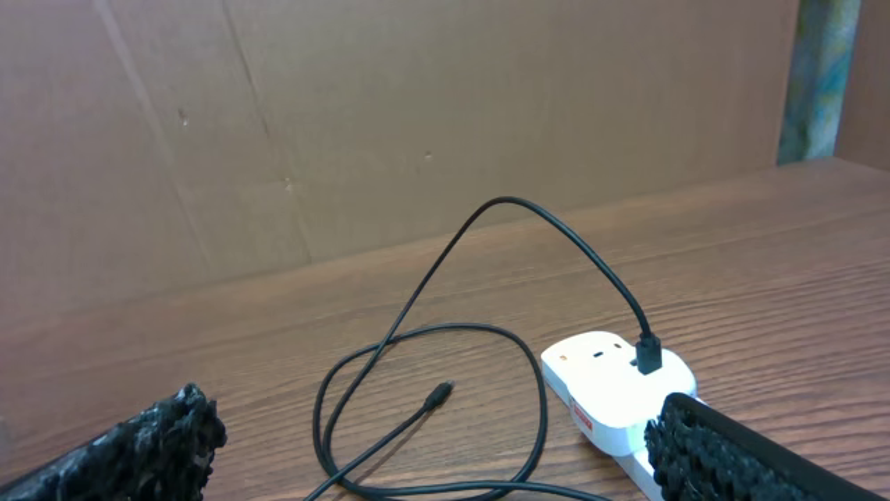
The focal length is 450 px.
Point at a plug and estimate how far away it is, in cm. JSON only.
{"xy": [648, 356], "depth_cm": 25.3}
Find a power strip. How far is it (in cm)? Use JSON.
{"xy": [612, 390], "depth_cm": 25.7}
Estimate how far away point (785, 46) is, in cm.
55.8
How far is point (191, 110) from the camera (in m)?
0.562
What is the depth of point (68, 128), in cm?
56.4
